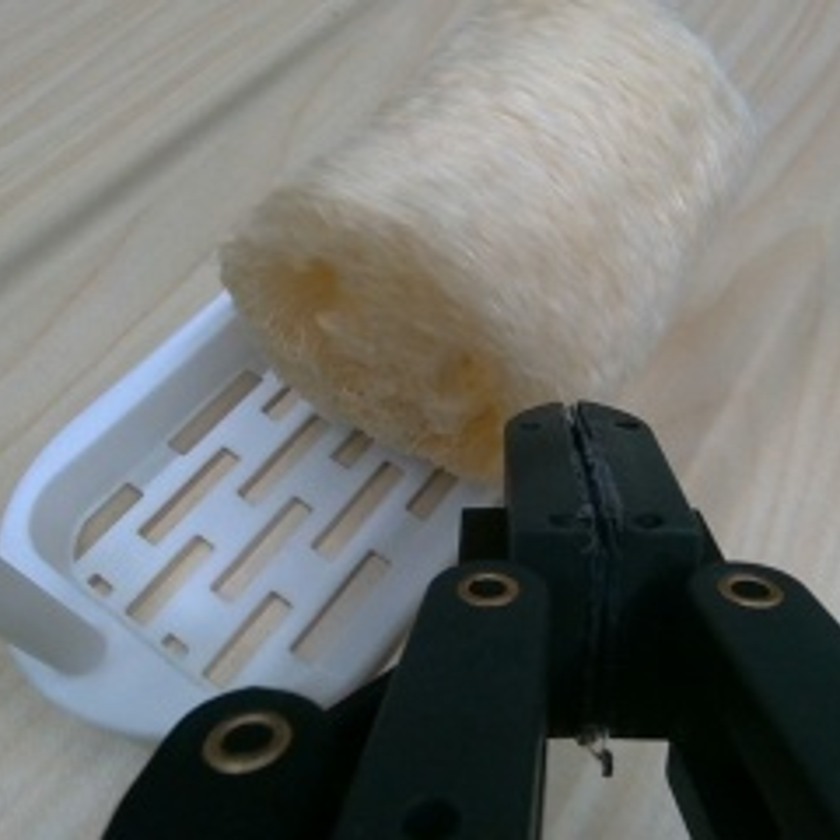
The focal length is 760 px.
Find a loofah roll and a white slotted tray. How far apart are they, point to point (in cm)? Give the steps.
Loofah roll: at (495, 225), depth ≈ 10.2 cm
White slotted tray: at (141, 593), depth ≈ 13.1 cm
Gap across the image ≈ 8.3 cm
Depth gap = 13.1 - 10.2 = 2.9 cm
Total distance = √(gap across the image² + depth gap²) = √(8.3² + 2.9²) = 8.8 cm
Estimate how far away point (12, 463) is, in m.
0.14
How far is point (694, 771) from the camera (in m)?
0.07
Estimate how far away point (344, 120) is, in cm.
20.2
